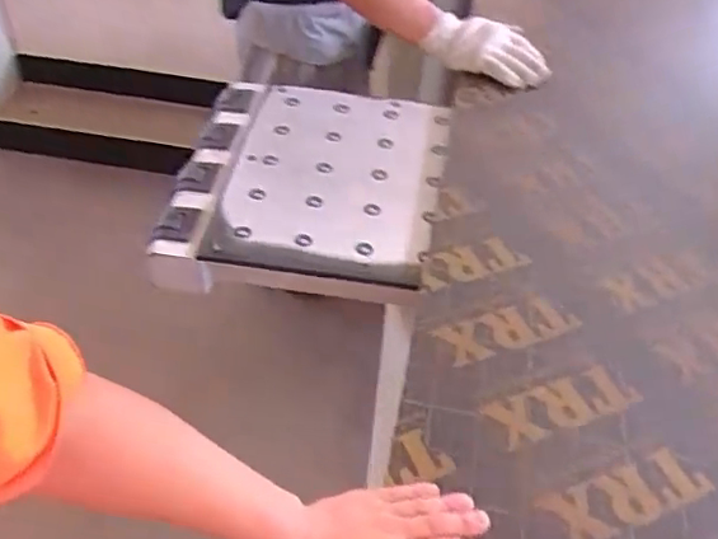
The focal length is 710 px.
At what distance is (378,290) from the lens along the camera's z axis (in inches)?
34.22

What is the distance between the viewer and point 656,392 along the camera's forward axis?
0.744 meters

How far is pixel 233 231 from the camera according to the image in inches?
35.24

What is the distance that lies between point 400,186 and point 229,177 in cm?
24.1

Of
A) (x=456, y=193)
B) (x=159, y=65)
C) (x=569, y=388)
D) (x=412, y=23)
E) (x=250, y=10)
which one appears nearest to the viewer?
(x=569, y=388)

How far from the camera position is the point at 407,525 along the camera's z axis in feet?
1.984

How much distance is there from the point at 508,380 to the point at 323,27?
93.6 cm

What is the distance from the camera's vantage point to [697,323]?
31.41 inches

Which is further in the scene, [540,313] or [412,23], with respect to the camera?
[412,23]

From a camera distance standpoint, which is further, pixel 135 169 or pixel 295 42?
pixel 135 169

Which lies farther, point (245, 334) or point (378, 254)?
point (245, 334)

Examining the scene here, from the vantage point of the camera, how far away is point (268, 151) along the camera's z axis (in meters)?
1.025

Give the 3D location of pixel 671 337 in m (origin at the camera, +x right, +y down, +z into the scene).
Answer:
(0.347, 0.076, 0.784)

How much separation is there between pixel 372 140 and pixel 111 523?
0.867 metres

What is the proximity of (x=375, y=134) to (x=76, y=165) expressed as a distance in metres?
1.853

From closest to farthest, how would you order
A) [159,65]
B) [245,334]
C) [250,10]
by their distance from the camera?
[250,10] < [245,334] < [159,65]

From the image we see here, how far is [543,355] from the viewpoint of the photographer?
770 mm

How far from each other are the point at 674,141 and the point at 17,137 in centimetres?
228.6

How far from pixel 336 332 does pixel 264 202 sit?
4.074 feet

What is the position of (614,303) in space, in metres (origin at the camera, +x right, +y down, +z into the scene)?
(0.298, 0.039, 0.822)

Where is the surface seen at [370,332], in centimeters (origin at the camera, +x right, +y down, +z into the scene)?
(3.3, 18.2, 203.8)

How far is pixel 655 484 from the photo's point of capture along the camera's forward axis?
2.206ft

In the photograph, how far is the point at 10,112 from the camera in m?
2.520
